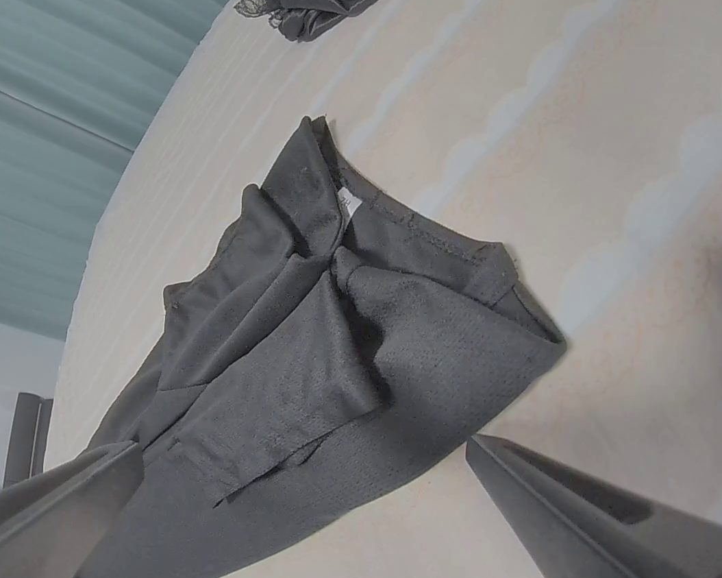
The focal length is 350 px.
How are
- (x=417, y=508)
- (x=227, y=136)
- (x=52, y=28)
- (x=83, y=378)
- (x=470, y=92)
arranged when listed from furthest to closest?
(x=52, y=28) → (x=83, y=378) → (x=227, y=136) → (x=470, y=92) → (x=417, y=508)

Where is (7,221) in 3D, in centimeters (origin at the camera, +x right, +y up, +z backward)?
(-184.7, 34.4, -127.5)

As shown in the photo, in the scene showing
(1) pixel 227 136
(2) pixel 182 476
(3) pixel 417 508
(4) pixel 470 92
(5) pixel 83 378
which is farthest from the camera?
(5) pixel 83 378

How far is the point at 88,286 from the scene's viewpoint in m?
0.87

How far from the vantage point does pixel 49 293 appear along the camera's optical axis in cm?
170.6

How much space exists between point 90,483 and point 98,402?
526 mm

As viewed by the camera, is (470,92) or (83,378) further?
(83,378)

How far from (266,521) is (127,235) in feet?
2.27

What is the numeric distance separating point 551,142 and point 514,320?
7.0cm

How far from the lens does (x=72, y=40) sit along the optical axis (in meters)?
0.93

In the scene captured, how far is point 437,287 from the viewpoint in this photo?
0.429 ft

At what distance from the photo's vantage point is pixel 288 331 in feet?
0.54

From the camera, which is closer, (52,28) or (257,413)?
(257,413)

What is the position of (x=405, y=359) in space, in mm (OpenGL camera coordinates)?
(16, -25, -127)

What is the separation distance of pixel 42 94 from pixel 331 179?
1738 mm

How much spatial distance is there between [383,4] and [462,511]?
1.045ft

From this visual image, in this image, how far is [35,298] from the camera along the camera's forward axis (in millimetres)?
1678

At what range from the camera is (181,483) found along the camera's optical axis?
0.20 m

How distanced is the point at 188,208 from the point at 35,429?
7.401 feet

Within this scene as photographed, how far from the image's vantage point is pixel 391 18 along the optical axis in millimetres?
220

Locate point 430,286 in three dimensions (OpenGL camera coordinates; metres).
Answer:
(0.026, 0.001, -0.132)

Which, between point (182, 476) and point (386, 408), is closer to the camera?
point (386, 408)

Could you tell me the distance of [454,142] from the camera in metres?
0.16
